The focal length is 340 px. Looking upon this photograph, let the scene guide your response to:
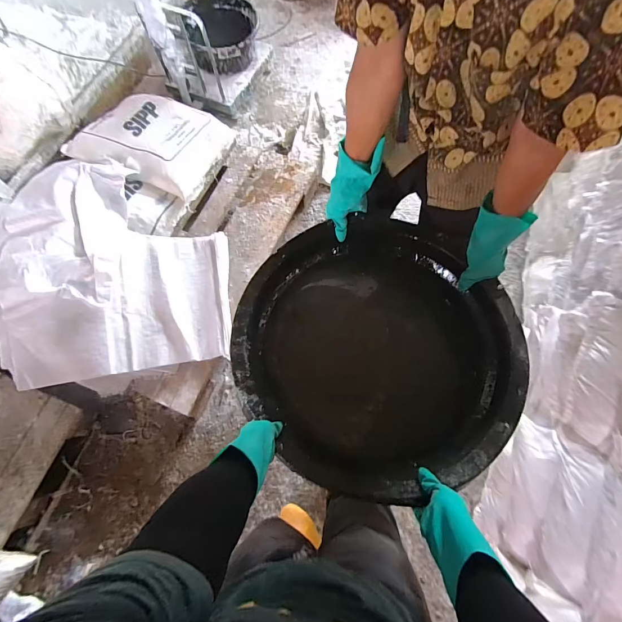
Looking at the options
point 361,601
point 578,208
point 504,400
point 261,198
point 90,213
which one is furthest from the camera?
point 261,198

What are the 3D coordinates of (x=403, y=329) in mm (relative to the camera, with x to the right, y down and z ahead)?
(257, 51, 941)

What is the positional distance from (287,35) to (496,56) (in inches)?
81.03

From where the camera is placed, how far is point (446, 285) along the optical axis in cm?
93.0

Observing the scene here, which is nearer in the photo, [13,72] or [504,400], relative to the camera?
[504,400]

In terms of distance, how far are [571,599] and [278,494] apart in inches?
35.14

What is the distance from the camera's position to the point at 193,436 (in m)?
1.387

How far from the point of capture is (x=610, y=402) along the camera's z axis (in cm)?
86.0

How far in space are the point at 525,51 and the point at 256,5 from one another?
2350 mm

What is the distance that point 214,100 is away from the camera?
170.7 centimetres

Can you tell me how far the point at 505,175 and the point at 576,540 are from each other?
0.881 metres

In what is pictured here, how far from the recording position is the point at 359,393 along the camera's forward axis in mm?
908

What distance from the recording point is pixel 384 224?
36.63 inches

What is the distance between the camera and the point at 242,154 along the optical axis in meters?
1.615

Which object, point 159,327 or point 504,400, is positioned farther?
point 159,327

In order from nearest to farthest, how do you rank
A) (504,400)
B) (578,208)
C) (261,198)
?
(504,400)
(578,208)
(261,198)

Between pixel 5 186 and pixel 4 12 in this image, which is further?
pixel 4 12

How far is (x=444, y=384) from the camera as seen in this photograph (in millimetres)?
898

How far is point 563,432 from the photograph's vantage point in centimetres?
96.8

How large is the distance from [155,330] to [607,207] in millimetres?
1594

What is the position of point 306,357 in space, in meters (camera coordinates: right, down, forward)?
(-0.012, 0.125, 0.932)

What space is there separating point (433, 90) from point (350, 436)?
2.459 ft

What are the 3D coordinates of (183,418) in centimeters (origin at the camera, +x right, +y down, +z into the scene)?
(-52.2, 44.0, 142.1)
